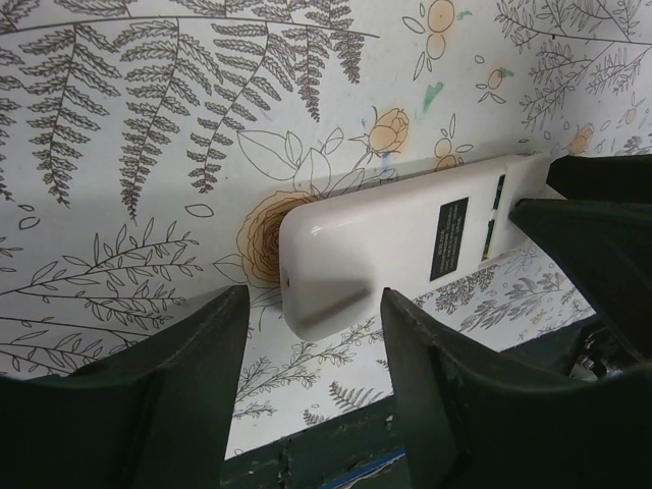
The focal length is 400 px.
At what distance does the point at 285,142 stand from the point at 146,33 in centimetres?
5.1

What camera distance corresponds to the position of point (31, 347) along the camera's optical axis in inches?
4.78

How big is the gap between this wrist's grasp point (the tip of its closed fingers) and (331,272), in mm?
12

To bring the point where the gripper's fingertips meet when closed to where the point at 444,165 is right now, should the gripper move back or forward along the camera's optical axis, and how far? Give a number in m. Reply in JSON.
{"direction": "forward", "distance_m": 0.027}

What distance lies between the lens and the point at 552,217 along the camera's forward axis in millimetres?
174

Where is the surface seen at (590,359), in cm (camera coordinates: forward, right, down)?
(38.0, 26.3, 10.7)

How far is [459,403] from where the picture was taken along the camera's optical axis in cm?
6.6

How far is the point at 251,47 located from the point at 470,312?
196mm

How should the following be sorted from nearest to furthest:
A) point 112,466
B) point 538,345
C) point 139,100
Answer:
point 112,466
point 139,100
point 538,345

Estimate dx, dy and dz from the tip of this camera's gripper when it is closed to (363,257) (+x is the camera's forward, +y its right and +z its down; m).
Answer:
(0.000, 0.018, -0.015)

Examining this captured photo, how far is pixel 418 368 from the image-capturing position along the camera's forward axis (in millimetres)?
92

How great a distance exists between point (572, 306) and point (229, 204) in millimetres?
306

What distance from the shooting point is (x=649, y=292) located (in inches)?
6.23

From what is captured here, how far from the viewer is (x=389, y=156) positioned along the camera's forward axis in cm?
15.9

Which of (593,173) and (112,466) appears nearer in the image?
(112,466)

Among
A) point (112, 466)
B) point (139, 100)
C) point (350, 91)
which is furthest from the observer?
point (350, 91)

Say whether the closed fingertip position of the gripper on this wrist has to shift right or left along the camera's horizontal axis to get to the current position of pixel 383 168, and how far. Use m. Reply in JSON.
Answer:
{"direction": "right", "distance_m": 0.028}

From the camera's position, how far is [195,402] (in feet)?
0.282

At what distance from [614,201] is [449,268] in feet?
0.290

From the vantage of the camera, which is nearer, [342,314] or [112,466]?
[112,466]

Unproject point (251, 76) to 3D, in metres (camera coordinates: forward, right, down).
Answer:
(0.119, -0.020, -0.051)

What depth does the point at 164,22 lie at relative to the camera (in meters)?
0.103

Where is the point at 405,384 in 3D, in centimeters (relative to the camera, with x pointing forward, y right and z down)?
(10.5, 2.3, 3.6)

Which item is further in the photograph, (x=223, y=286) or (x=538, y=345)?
(x=538, y=345)

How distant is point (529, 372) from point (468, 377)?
0.58 inches

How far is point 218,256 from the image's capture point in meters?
0.140

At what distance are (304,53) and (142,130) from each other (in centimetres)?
5.4
